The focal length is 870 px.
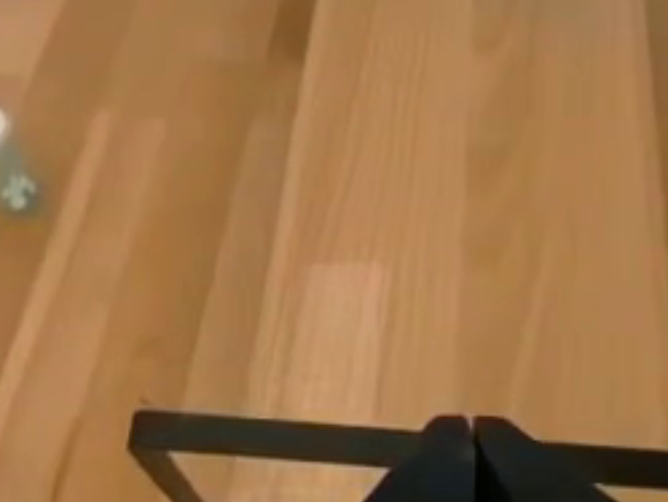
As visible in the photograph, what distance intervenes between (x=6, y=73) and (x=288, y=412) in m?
0.310

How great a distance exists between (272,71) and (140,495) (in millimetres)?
275

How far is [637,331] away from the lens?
401 millimetres

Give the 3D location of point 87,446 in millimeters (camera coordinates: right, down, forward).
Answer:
(-119, 95, 423)

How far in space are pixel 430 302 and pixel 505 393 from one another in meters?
0.057

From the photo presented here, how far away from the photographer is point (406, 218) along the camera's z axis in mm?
439

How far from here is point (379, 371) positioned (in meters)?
0.393

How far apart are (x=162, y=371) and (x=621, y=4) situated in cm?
34.0

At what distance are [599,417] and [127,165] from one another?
0.991 feet

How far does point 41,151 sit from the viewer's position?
1.721ft

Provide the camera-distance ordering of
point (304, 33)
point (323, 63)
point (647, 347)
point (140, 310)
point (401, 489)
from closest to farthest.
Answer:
point (401, 489), point (647, 347), point (140, 310), point (323, 63), point (304, 33)

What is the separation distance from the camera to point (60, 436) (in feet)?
1.399

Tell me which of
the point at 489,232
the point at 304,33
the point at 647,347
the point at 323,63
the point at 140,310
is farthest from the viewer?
the point at 304,33

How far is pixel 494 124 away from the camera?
1.545ft

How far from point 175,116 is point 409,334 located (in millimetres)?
221

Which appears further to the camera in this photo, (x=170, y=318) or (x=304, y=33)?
(x=304, y=33)

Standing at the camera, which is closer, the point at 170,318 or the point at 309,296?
the point at 309,296

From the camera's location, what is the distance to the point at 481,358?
0.395m

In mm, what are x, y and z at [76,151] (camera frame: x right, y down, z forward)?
(-149, -57, 523)

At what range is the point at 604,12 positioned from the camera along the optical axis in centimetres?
51.4

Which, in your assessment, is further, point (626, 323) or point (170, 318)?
point (170, 318)

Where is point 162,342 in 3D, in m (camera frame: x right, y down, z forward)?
(-0.088, 0.048, 0.453)

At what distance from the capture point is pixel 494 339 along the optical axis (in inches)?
15.76
